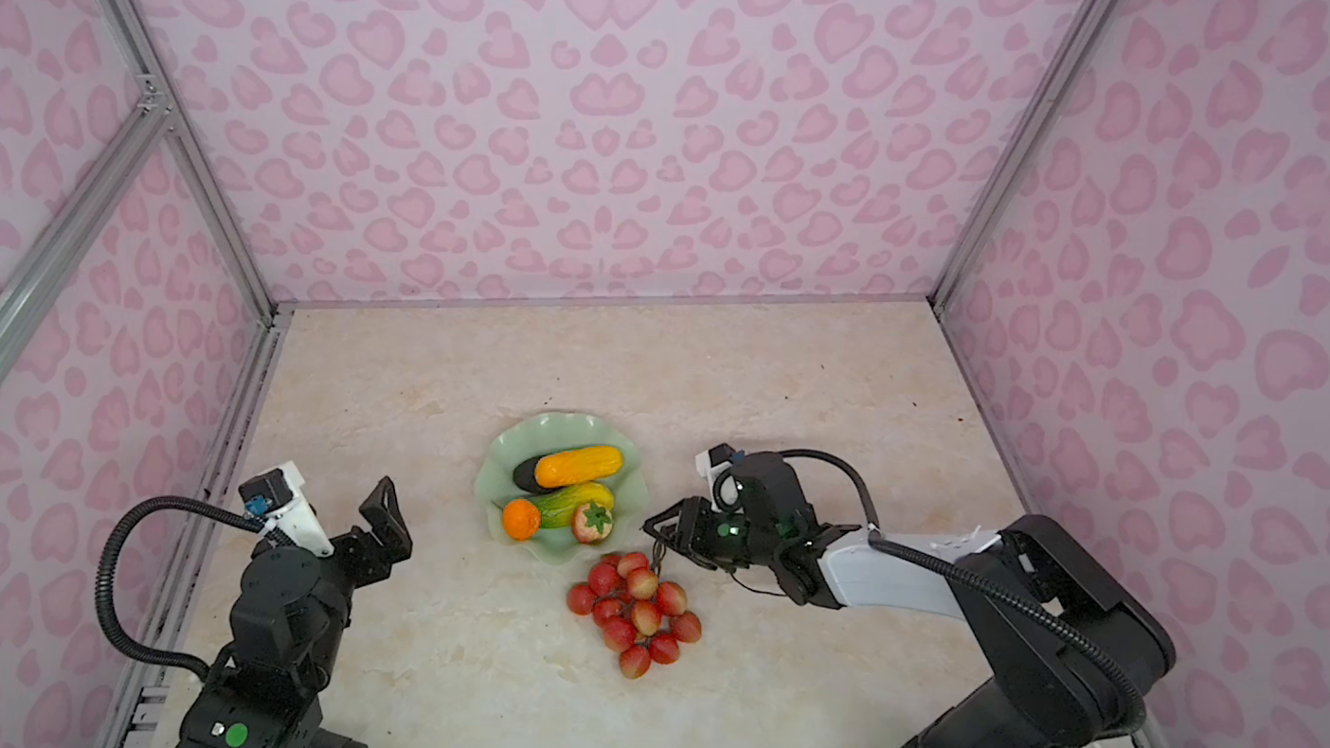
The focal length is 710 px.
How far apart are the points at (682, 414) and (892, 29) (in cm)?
59.0
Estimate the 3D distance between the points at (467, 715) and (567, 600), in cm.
17.3
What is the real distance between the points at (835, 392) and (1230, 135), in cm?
54.1
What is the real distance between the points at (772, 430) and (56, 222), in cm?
95.1
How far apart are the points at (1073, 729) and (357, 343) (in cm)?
103.4
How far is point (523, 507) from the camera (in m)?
0.91
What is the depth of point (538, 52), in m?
0.94
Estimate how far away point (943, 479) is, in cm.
100.7
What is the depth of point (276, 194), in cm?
109.5
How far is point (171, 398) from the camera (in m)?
1.01
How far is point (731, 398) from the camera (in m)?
1.11
